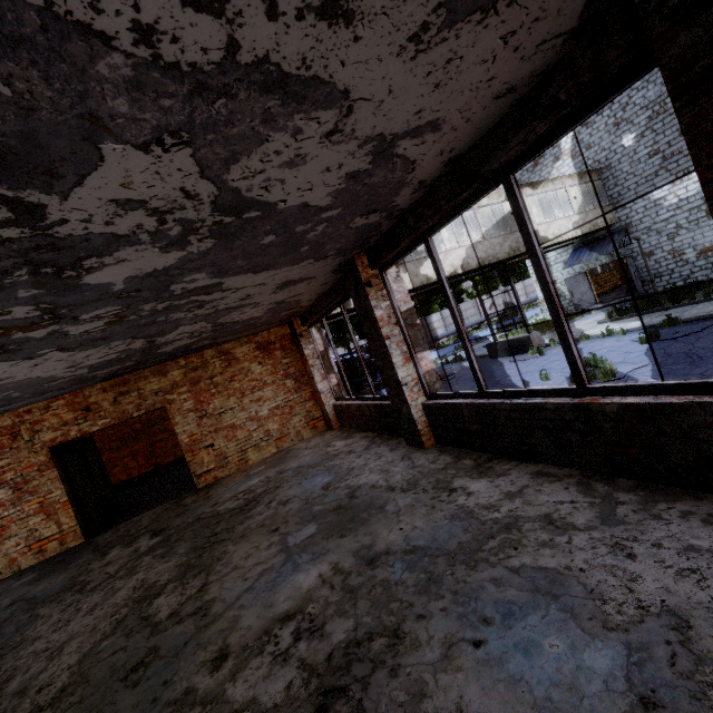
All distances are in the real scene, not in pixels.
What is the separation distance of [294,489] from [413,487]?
2.45m

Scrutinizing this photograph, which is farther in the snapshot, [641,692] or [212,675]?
[212,675]

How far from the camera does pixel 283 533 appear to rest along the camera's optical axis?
4.49 metres

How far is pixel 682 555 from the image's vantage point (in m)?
2.13

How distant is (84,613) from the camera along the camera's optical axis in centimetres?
435

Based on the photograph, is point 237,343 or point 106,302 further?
point 237,343

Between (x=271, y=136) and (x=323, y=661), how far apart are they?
3330 millimetres

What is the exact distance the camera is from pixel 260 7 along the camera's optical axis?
137cm

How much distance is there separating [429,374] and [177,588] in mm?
4309

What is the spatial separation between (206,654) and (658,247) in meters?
24.1

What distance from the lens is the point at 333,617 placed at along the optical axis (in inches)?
106

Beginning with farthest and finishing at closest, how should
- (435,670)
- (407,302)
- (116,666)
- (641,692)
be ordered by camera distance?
(407,302)
(116,666)
(435,670)
(641,692)

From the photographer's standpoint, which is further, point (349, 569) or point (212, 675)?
point (349, 569)

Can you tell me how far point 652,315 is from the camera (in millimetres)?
14820

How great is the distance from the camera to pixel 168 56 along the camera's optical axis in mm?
1426

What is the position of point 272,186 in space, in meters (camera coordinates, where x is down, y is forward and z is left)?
(-1.27, 2.67, 0.63)

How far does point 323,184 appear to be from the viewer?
293 cm

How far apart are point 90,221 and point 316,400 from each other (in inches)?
323

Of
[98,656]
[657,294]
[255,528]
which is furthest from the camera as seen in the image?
[657,294]

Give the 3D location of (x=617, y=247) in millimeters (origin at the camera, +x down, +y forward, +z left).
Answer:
(-5646, 18531, -13580)

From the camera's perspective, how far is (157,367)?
879 centimetres

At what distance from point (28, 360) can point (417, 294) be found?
14.7 m

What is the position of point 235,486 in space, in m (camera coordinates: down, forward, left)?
(2.79, 7.66, 2.60)
